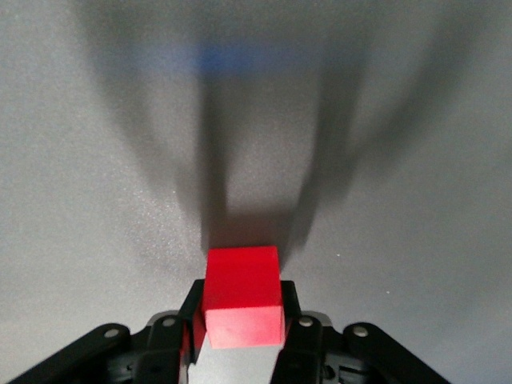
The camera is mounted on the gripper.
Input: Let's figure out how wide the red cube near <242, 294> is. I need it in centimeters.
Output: 3.4 centimeters
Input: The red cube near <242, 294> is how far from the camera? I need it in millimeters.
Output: 134 millimeters.
